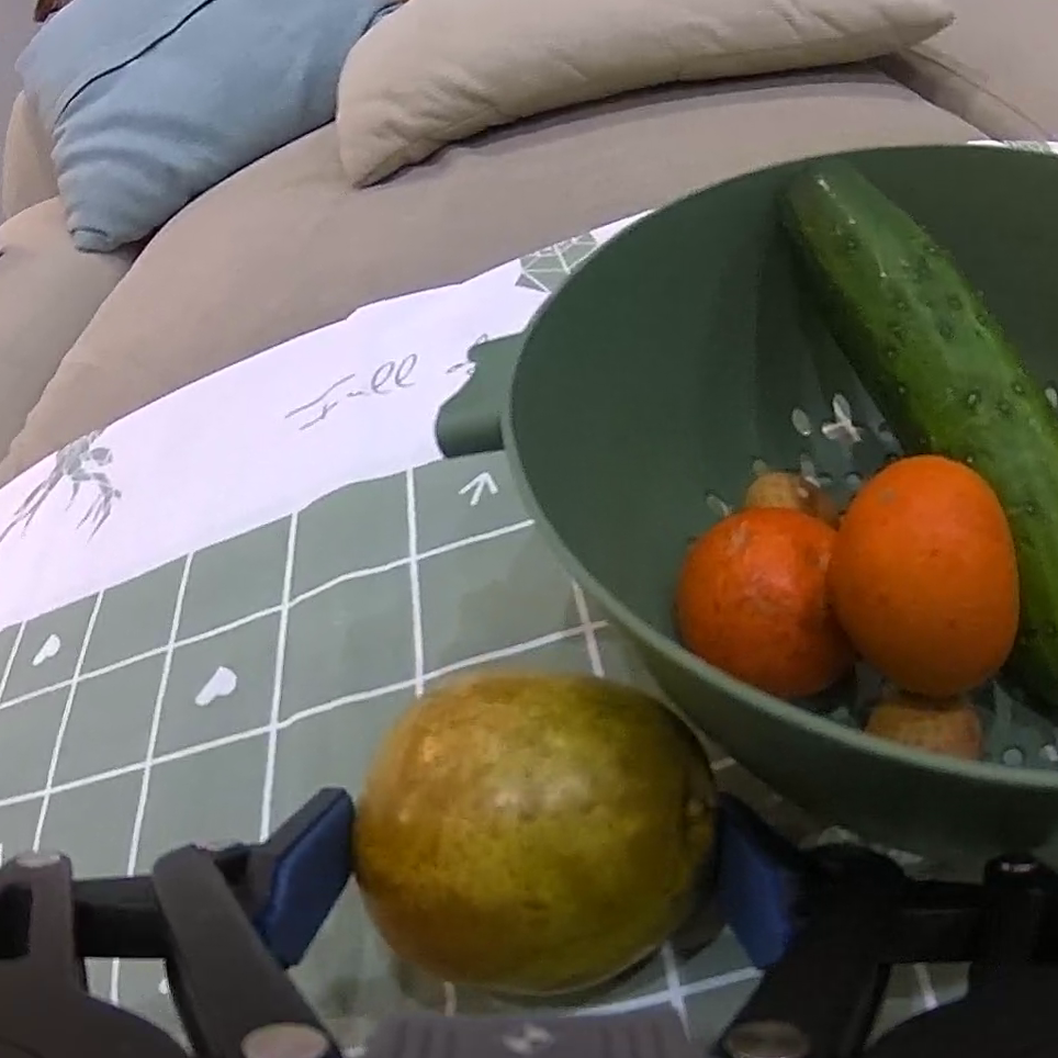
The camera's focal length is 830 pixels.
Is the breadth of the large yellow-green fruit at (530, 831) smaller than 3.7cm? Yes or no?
No
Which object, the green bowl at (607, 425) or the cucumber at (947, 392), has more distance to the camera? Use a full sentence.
Of the green bowl at (607, 425) and the cucumber at (947, 392), the one sitting further away is the green bowl.
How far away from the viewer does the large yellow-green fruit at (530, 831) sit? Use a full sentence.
From the lens, the large yellow-green fruit at (530, 831) is about 11.6cm away.
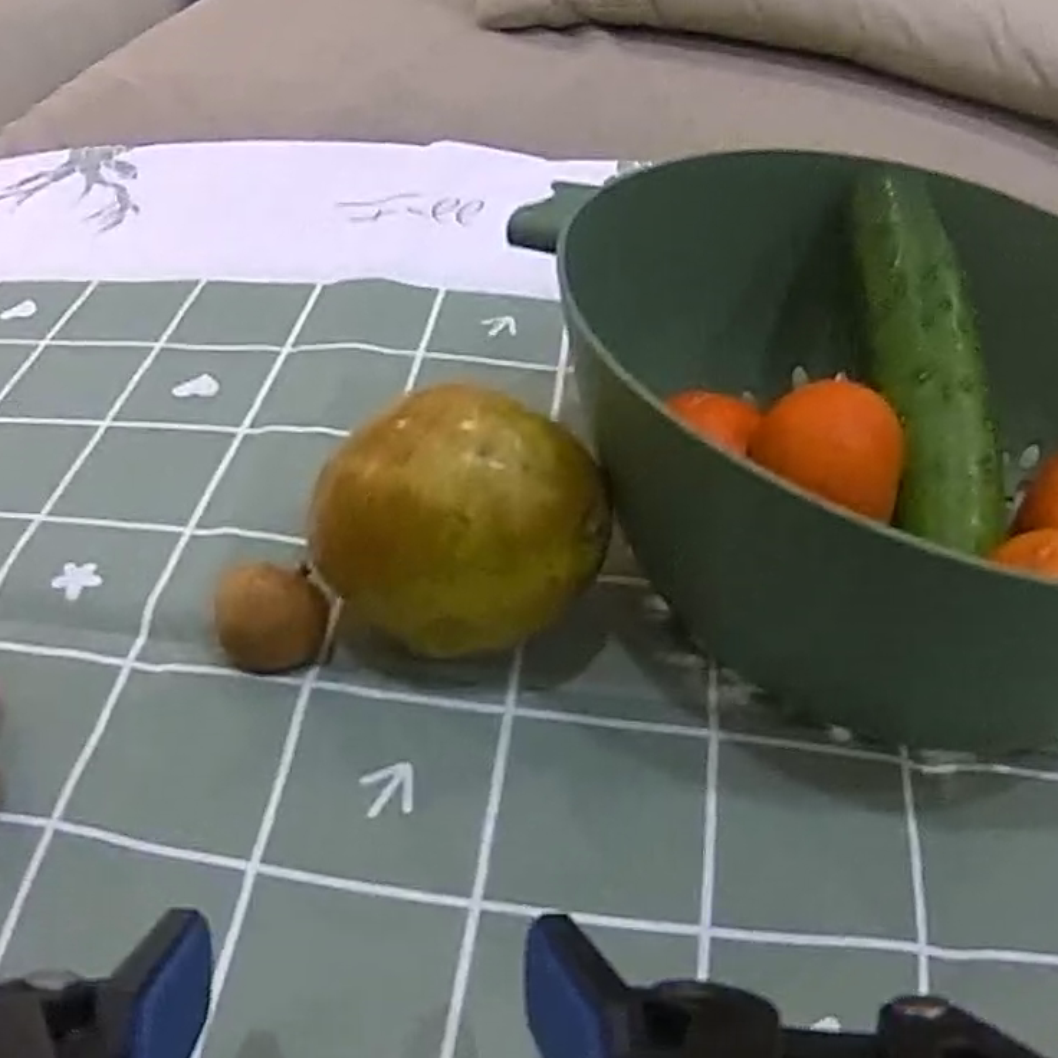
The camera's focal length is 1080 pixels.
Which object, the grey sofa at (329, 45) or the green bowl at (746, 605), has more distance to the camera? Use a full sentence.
Of the grey sofa at (329, 45) and the green bowl at (746, 605), the one sitting further away is the grey sofa.
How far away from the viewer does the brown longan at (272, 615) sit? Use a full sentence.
From the lens, the brown longan at (272, 615) is about 25.4cm away.
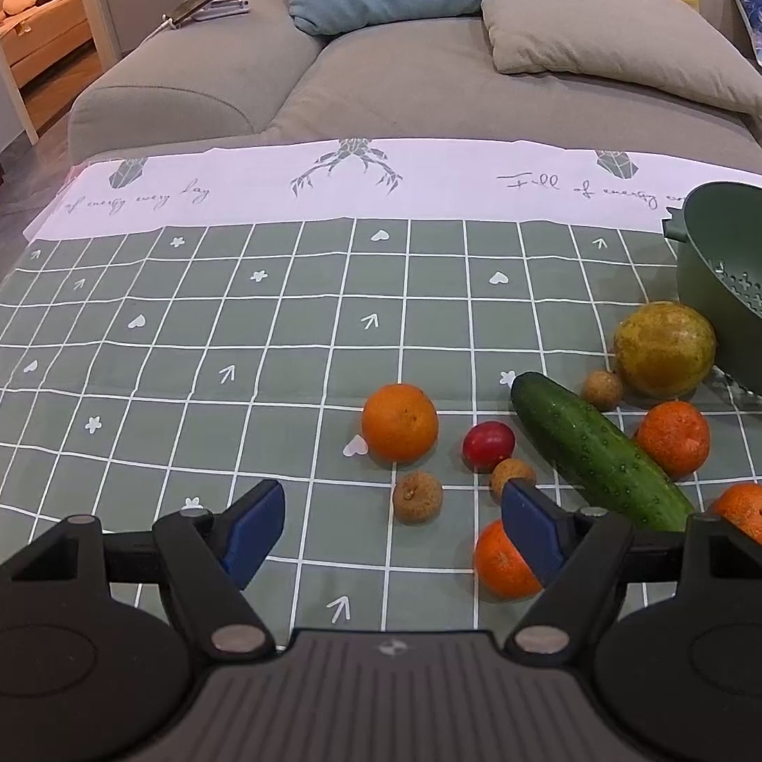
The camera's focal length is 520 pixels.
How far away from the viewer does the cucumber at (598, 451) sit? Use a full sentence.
From the lens, the cucumber at (598, 451) is about 26.6cm away.
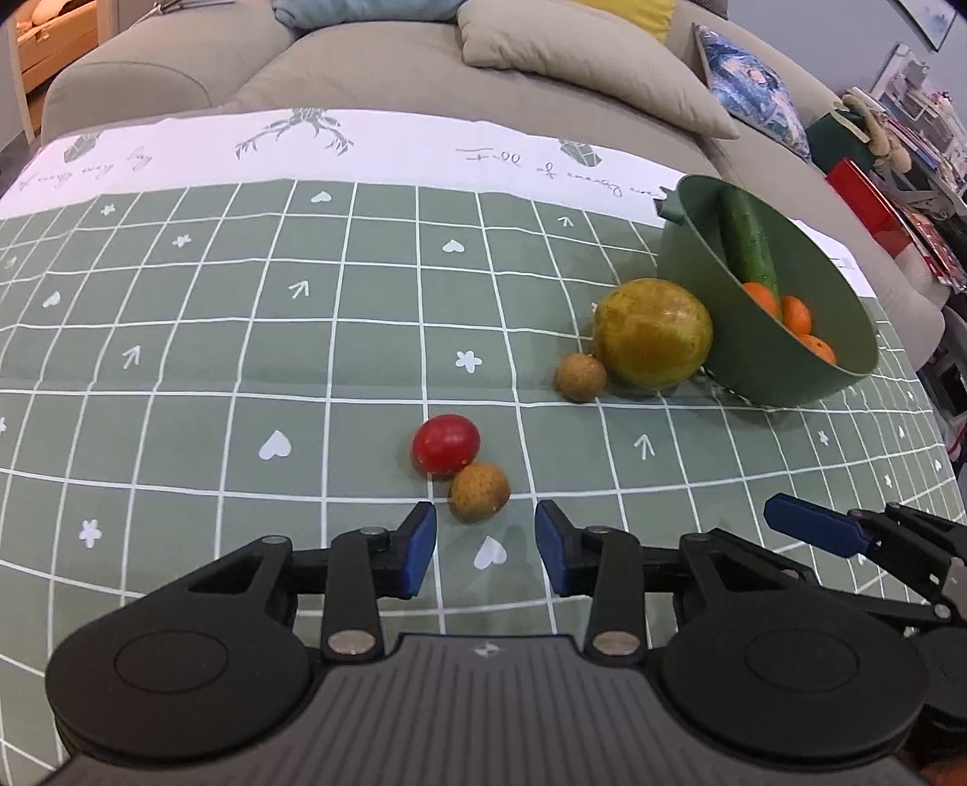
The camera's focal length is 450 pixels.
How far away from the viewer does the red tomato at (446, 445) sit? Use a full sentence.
From the lens, the red tomato at (446, 445) is about 19.3cm away.
